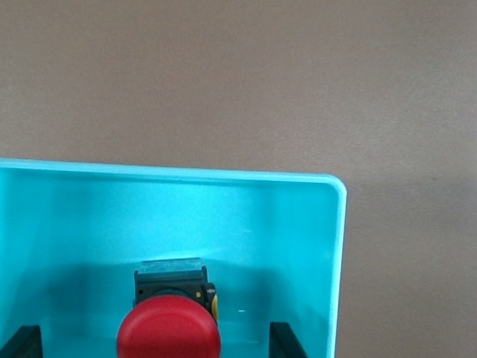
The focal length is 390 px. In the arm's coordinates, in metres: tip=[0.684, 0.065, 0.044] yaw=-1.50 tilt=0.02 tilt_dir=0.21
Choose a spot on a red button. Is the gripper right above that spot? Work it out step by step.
Red button: pixel (169, 350)
Spot straight below the gripper: (157, 332)
Error right in the image ≈ 0.005 m
Error up in the image ≈ 0.005 m (measured parallel to the ground, though from here the point appears below the landing spot)
Image right, in the arm's axes = (cos(yaw), sin(yaw)) = (cos(-1.50), sin(-1.50)) = (0.071, -0.997)
Image up, in the arm's axes = (-sin(yaw), cos(yaw)) = (0.997, 0.071)
Move = error right * image right + error up * image up = 0.005 * (0.071, -0.997) + 0.005 * (0.997, 0.071) = (0.005, -0.005) m
New position = tip + move = (0.684, 0.065) + (0.005, -0.005) = (0.689, 0.060) m
Distance to move = sqrt(0.005^2 + (-0.005)^2) = 0.007 m
Lined up (within 0.02 m)? 0.007 < 0.02, so yes
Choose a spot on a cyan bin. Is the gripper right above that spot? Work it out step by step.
Cyan bin: pixel (158, 172)
Spot straight below the gripper: (157, 332)
Error right in the image ≈ 0.002 m
Error up in the image ≈ 0.068 m
Image right, in the arm's axes = (cos(yaw), sin(yaw)) = (cos(-1.50), sin(-1.50)) = (0.071, -0.997)
Image up, in the arm's axes = (-sin(yaw), cos(yaw)) = (0.997, 0.071)
Move = error right * image right + error up * image up = 0.002 * (0.071, -0.997) + 0.068 * (0.997, 0.071) = (0.068, 0.003) m
New position = tip + move = (0.684, 0.065) + (0.068, 0.003) = (0.752, 0.068) m
Distance to move = sqrt(0.068^2 + 0.003^2) = 0.068 m
Lined up (within 0.02 m)? 0.068 >= 0.02, so no
